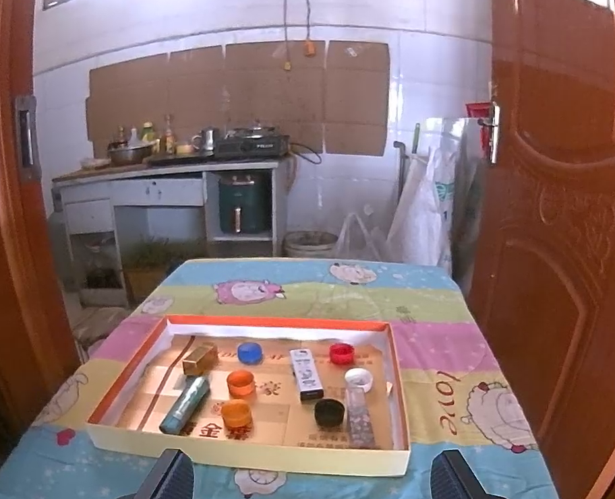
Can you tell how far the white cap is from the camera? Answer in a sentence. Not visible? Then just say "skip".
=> It's roughly 43 cm from the lens.
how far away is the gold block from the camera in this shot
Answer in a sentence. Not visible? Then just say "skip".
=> It's about 44 cm away.
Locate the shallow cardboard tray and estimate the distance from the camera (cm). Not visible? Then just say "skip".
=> [255, 457], 31 cm
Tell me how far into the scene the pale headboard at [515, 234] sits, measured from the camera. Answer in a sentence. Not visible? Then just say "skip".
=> skip
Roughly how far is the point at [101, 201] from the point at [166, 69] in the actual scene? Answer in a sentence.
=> It's about 89 cm.
